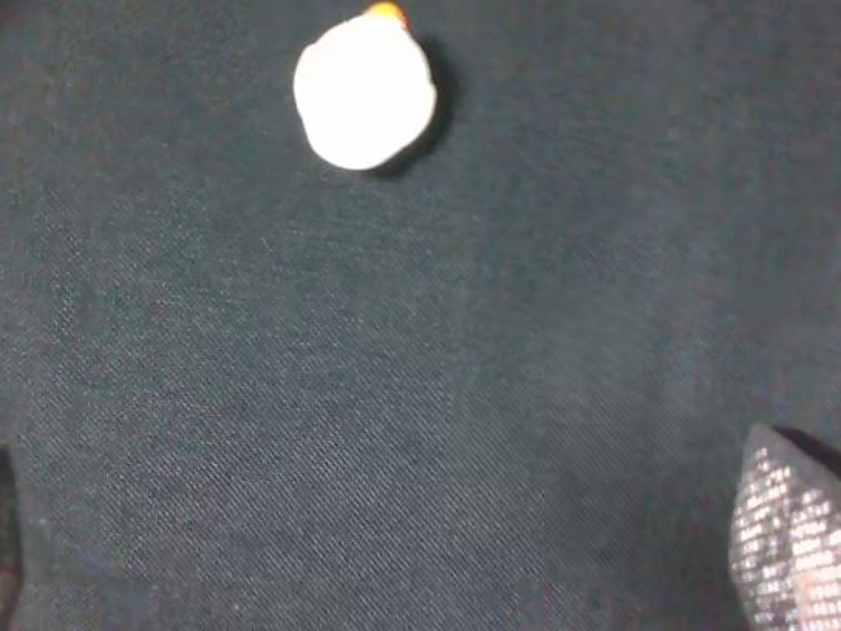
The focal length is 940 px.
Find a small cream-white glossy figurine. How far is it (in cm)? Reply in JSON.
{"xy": [365, 93], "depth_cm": 31.4}
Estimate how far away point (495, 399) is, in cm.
34.3
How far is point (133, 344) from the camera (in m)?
0.34
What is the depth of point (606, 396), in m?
0.34
